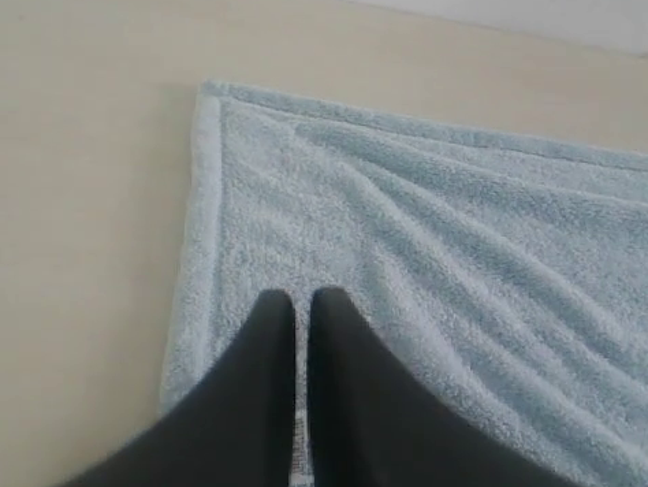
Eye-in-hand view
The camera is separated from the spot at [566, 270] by 40.4 cm.
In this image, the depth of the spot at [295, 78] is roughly 51.6 cm.
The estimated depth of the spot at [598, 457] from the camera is 31.5 cm.
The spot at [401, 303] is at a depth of 35.3 cm.
